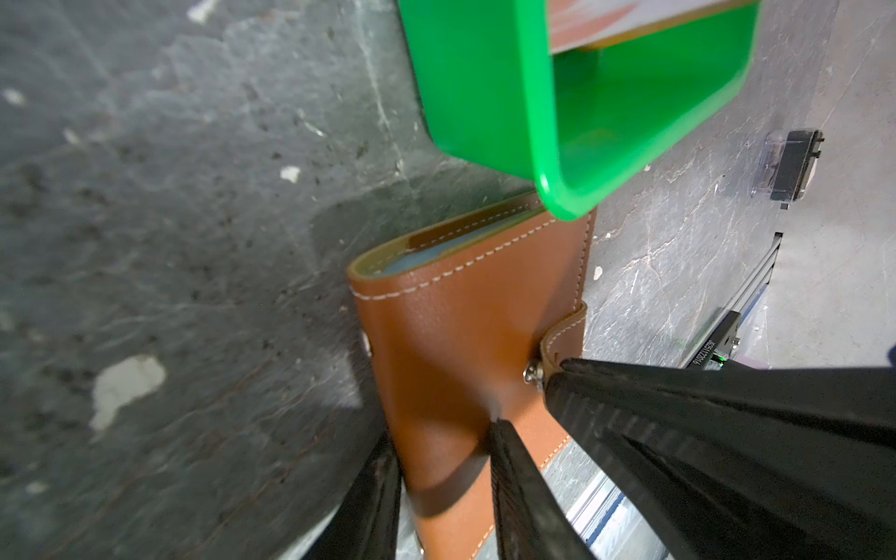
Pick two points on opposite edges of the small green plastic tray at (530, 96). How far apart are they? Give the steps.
Physical size ~ 7.4 cm
Opposite edges: (423, 107), (713, 112)
Size in pixels = sqrt((713 - 423)**2 + (112 - 107)**2) = 290 px
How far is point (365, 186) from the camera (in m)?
0.07
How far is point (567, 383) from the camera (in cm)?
8.8
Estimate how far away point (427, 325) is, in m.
0.07
